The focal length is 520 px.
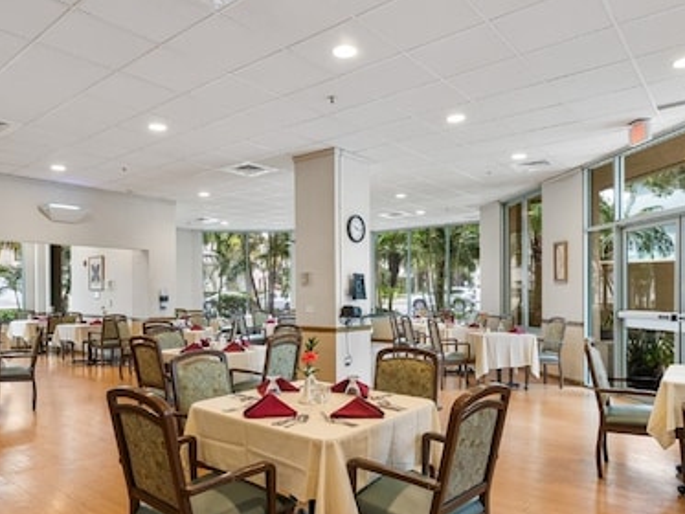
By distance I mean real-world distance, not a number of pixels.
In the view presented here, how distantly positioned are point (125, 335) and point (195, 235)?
20.0 ft

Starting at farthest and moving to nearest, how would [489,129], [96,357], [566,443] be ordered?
[96,357], [489,129], [566,443]

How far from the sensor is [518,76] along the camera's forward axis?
15.0 ft

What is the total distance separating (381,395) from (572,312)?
6113 mm

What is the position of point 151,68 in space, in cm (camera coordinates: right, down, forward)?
(-152, -148, 414)

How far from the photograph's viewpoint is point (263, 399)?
9.27 ft

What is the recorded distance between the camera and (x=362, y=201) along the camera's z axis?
288 inches

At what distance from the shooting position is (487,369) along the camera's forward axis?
707cm

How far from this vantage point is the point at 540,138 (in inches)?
255

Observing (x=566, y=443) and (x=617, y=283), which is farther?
(x=617, y=283)

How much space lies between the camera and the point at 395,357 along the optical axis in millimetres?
3620

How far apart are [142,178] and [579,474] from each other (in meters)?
7.06

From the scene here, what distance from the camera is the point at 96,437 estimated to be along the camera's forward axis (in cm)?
469

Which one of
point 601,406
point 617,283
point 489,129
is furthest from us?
point 617,283

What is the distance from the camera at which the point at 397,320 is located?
8.93m

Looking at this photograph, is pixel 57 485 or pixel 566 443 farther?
pixel 566 443

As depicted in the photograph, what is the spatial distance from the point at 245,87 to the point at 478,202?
734 centimetres

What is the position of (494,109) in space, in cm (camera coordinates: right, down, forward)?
(148, -144, 537)

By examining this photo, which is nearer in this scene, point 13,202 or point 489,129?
point 489,129

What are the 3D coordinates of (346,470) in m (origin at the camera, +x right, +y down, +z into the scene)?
(0.01, 0.95, 2.27)

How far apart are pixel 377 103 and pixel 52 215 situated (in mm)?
5808

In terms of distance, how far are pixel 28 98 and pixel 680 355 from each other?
24.6 feet

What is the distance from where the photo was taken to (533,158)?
7471 mm
